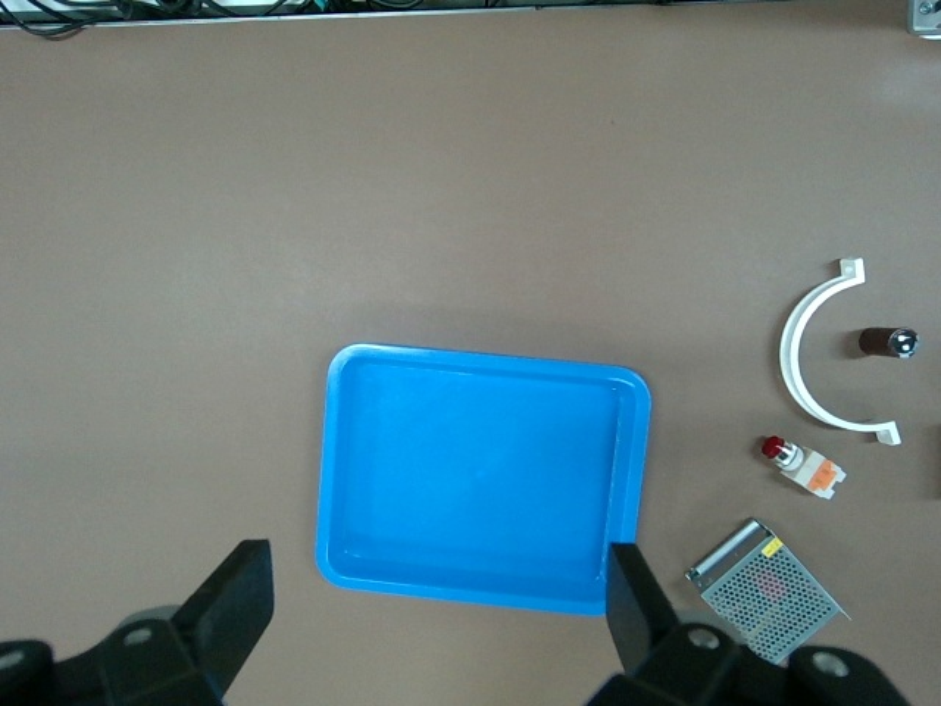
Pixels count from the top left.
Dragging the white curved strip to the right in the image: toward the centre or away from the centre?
away from the centre
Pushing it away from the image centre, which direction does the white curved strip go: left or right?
right
